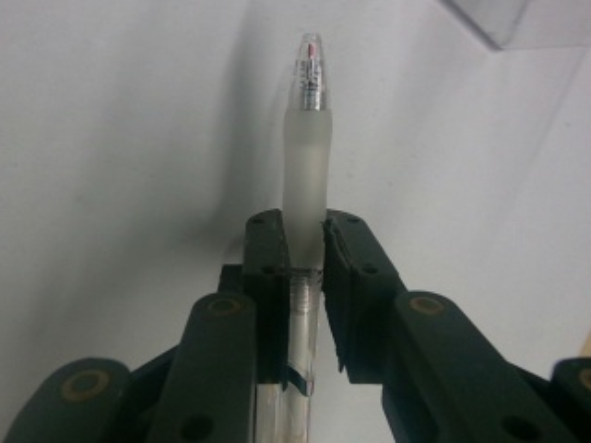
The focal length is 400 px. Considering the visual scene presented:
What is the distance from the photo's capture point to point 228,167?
106 millimetres

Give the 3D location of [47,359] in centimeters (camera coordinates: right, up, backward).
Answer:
(-6.4, -3.5, -9.8)

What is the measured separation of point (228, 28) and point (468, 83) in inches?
3.39

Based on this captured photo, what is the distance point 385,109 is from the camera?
12.5cm

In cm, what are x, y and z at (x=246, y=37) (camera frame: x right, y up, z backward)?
(-1.2, 4.5, -9.8)

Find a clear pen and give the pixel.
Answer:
[311, 167]

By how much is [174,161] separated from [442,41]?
0.299 ft

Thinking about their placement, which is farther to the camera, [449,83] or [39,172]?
[449,83]

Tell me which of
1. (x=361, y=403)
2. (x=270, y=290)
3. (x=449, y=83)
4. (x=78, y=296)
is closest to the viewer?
(x=270, y=290)

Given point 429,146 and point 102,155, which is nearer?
point 102,155

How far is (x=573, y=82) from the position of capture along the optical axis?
0.17 meters

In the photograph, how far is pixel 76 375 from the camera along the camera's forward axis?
0.180 feet

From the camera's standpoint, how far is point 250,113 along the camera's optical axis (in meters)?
0.10

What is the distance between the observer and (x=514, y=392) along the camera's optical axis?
2.11 inches

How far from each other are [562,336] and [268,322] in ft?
0.72

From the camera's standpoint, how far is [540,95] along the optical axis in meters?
0.16

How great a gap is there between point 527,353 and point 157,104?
0.722 feet

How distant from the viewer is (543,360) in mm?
229
